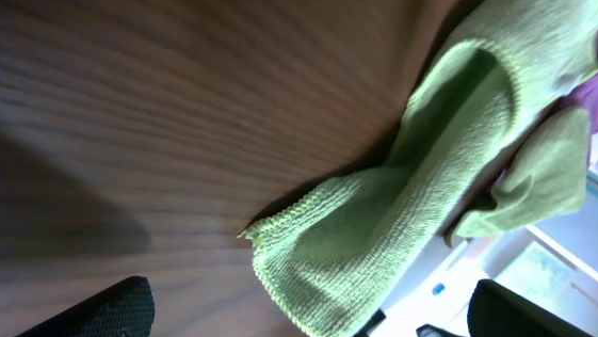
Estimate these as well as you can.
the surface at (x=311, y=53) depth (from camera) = 0.10 m.
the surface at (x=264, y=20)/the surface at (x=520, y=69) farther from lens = The surface at (x=520, y=69).
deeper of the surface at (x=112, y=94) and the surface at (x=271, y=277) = The surface at (x=271, y=277).
